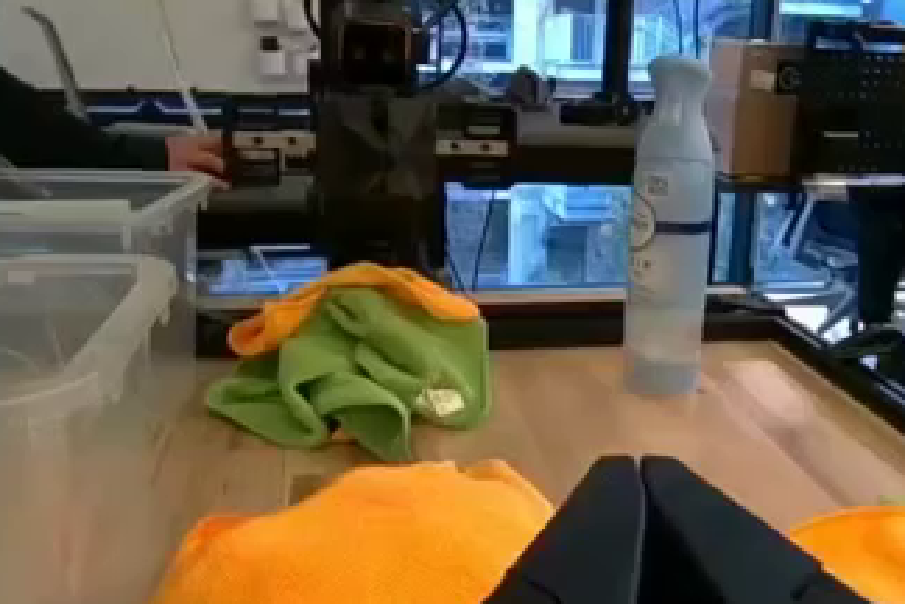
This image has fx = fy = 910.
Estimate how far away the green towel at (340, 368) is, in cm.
63.8
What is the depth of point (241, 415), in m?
0.597
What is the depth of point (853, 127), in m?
2.432
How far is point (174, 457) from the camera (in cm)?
55.6
